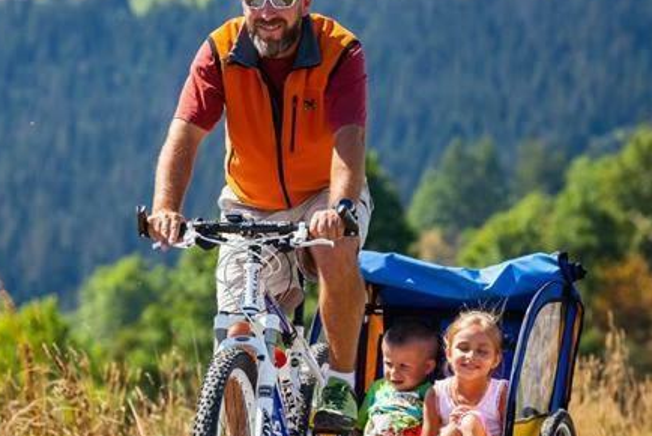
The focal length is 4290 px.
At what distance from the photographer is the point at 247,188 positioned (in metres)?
15.2

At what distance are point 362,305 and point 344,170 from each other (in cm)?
98

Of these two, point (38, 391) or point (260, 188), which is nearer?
point (260, 188)

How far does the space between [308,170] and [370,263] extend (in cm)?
196

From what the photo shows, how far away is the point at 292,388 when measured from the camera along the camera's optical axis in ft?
46.5

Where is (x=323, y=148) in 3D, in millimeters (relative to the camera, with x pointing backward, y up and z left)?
(-15018, 244, 8)

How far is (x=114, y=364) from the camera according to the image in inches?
932

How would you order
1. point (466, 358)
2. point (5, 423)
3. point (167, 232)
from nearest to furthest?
point (167, 232), point (466, 358), point (5, 423)

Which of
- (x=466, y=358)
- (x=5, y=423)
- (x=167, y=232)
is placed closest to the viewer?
(x=167, y=232)

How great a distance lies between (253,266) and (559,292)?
131 inches

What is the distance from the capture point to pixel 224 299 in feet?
47.0

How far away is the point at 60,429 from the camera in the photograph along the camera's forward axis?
2232cm

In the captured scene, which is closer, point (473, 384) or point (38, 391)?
point (473, 384)

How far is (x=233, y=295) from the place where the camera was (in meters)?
14.4

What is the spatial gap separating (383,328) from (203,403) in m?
4.37

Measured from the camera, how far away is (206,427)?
1274cm

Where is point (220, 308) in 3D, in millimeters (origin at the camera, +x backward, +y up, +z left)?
(-14478, -307, 357)

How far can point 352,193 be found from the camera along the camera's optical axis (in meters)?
14.4

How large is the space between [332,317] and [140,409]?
9525 millimetres

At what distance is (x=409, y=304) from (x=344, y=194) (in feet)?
9.38

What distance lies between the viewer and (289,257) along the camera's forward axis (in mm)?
15032

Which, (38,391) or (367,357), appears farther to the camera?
(38,391)

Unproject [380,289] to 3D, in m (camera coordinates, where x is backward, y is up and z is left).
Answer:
(-17.11, -0.28, -0.22)
